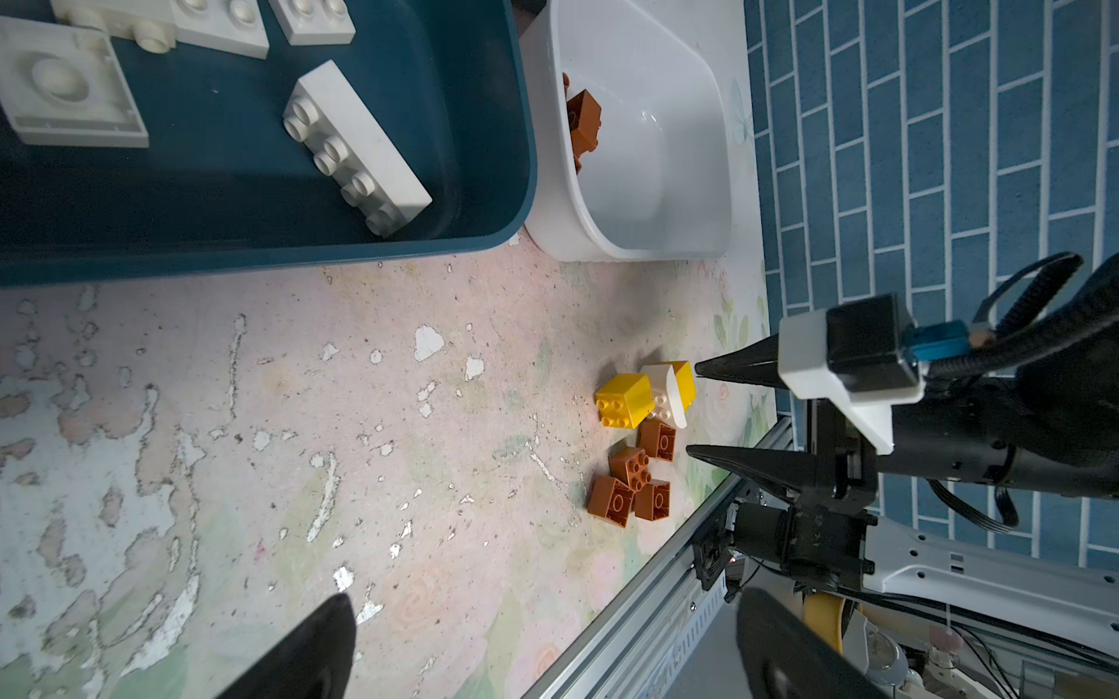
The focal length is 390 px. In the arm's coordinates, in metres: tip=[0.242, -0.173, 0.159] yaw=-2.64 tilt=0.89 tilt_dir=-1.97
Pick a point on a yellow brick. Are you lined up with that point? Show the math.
Yellow brick: pixel (623, 399)
Where the gripper would land if lowered vertically: (337, 494)
Gap right in the image ≈ 0.205 m
Gap up in the image ≈ 0.043 m
Image right, in the arm's axes = (cos(yaw), sin(yaw)) = (cos(-2.64), sin(-2.64)) = (-0.877, -0.481)
Image up, in the arm's axes = (-sin(yaw), cos(yaw)) = (0.481, -0.877)
Move = gap right × image right + gap up × image up = 0.205 × (-0.877, -0.481) + 0.043 × (0.481, -0.877) = (-0.159, -0.136) m
Goal = tip + move = (0.242, -0.173) + (-0.159, -0.136) = (0.083, -0.309) m
Length of the move = √((-0.159)² + (-0.136)²) = 0.209 m
Lined up (within 0.02 m)? 0.209 ≥ 0.02, so no
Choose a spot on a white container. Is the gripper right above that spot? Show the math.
White container: pixel (643, 205)
Where the gripper would land if lowered vertically: (337, 494)
Gap right in the image ≈ 0.275 m
Gap up in the image ≈ 0.225 m
Image right, in the arm's axes = (cos(yaw), sin(yaw)) = (cos(-2.64), sin(-2.64)) = (-0.877, -0.481)
Image up, in the arm's axes = (-sin(yaw), cos(yaw)) = (0.481, -0.877)
Move = gap right × image right + gap up × image up = 0.275 × (-0.877, -0.481) + 0.225 × (0.481, -0.877) = (-0.133, -0.330) m
Goal = tip + move = (0.242, -0.173) + (-0.133, -0.330) = (0.109, -0.503) m
Length of the move = √((-0.133)² + (-0.330)²) = 0.356 m
Lined up (within 0.02 m)? 0.356 ≥ 0.02, so no
